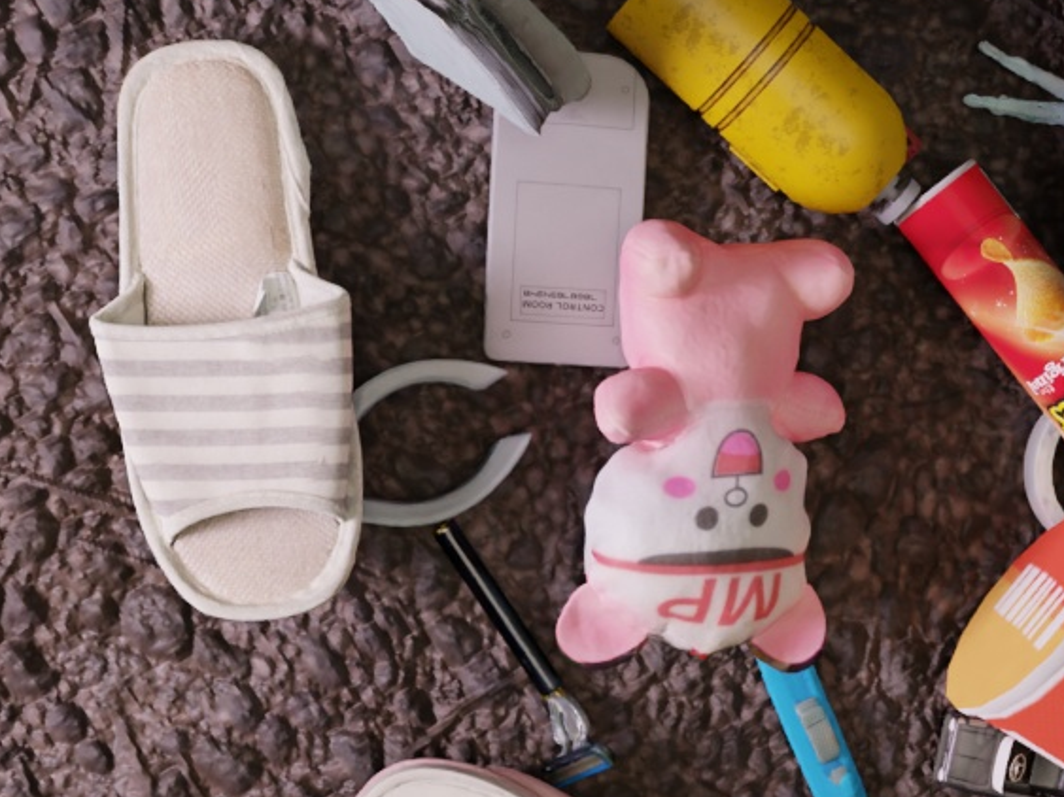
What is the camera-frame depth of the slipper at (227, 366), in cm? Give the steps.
Opposite edges: (158, 49), (289, 615)
Physical span across the view ≈ 26.3 cm
Span in pixels = √((289 - 158)² + (615 - 49)²) = 581 px
Focal length ≈ 1730 px
Depth = focal length · physical span / span in pixels = 1730 · 26.3 / 581 = 78.3 cm
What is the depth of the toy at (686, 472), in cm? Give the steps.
Opposite edges: (672, 221), (615, 660)
Physical span across the view ≈ 21.1 cm
Span in pixels = √((672 - 615)² + (660 - 221)²) = 443 px
Depth = focal length · physical span / span in pixels = 1730 · 21.1 / 443 = 82.4 cm
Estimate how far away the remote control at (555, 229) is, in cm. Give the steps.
Opposite edges: (583, 52), (565, 366)
Physical span across the view ≈ 15.3 cm
Span in pixels = √((583 - 565)² + (366 - 52)²) = 315 px
Depth = focal length · physical span / span in pixels = 1730 · 15.3 / 315 = 84.0 cm
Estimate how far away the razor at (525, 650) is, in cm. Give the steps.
Opposite edges: (432, 527), (589, 778)
Physical span across the view ≈ 14.5 cm
Span in pixels = √((589 - 432)² + (778 - 527)²) = 296 px
Depth = focal length · physical span / span in pixels = 1730 · 14.5 / 296 = 84.7 cm
